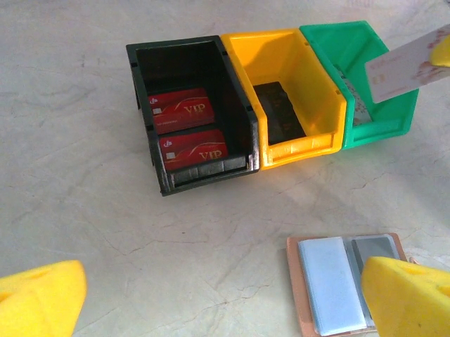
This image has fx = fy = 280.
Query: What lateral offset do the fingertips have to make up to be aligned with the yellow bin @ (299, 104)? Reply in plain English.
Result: I need to move sideways to line up with the yellow bin @ (299, 104), and the move is 119 millimeters to the right.
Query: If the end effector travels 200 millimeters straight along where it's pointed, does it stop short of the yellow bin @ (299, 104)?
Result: yes
